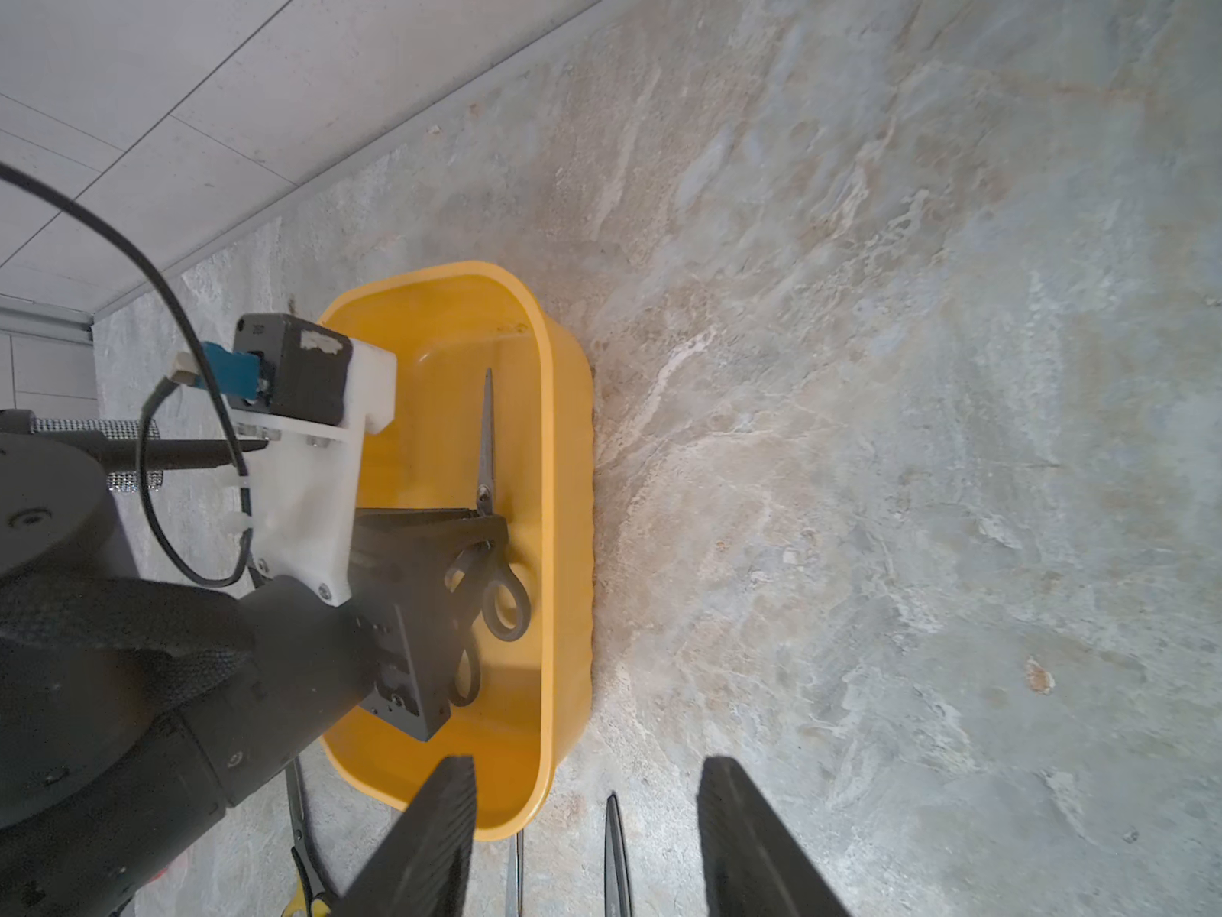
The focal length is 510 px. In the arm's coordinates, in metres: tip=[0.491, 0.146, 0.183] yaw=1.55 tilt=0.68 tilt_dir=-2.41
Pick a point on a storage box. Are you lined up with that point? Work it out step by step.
Storage box: pixel (568, 476)
Going straight down, the gripper lands at: (761, 608)
Error right in the image ≈ -0.076 m
Error up in the image ≈ 0.056 m
Image right, in the arm's axes = (cos(yaw), sin(yaw)) = (cos(1.55), sin(1.55)) = (0.021, 1.000)
Image up, in the arm's axes = (-sin(yaw), cos(yaw)) = (-1.000, 0.021)
Move = error right × image right + error up × image up = -0.076 × (0.021, 1.000) + 0.056 × (-1.000, 0.021) = (-0.058, -0.075) m
Goal = tip + move = (0.491, 0.146) + (-0.058, -0.075) = (0.433, 0.071) m
Length of the move = √((-0.058)² + (-0.075)²) = 0.095 m
Lined up (within 0.02 m)? 0.095 ≥ 0.02, so no
